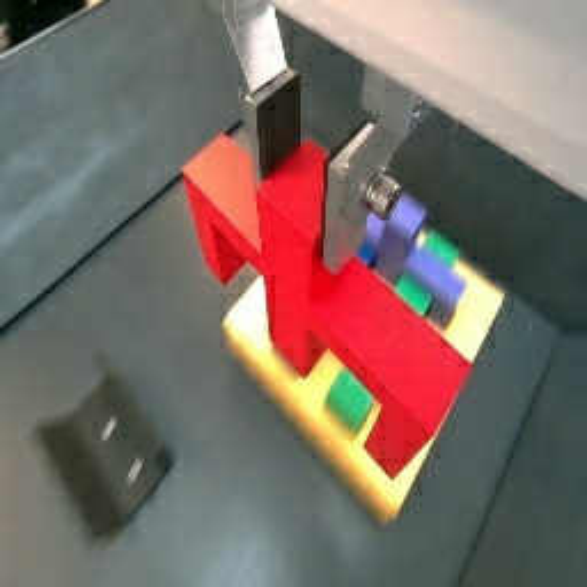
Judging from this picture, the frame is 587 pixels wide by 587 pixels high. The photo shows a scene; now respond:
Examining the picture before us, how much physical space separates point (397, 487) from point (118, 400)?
0.314m

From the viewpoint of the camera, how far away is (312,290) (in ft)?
0.509

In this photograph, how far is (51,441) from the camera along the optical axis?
37.2 centimetres

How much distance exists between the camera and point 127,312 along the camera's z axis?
1.545 ft

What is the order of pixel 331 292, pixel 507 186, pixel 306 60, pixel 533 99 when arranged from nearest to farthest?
pixel 533 99, pixel 331 292, pixel 507 186, pixel 306 60

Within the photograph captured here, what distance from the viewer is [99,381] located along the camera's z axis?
431 mm

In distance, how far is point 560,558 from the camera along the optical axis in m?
0.307

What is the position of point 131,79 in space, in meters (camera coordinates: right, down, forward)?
(-0.232, -0.240, 0.530)

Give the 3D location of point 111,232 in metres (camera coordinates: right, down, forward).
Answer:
(-0.257, -0.066, 0.521)

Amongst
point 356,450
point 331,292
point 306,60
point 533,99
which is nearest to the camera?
point 533,99

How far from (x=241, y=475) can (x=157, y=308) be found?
201 millimetres

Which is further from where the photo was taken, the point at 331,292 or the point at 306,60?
the point at 306,60

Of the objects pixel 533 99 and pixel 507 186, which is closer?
pixel 533 99

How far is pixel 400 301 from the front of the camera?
15.7 cm

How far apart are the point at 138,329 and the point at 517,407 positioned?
469 millimetres

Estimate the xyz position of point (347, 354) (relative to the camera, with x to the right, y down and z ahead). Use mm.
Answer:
(26, 20, 154)

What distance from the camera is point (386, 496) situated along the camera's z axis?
32.7cm

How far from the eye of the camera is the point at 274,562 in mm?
354

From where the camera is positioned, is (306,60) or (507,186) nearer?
(507,186)

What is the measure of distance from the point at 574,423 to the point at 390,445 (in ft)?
1.065

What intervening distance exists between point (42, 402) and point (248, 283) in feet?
0.889

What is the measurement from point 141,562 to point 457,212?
1.606 ft

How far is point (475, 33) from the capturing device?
6.2 centimetres
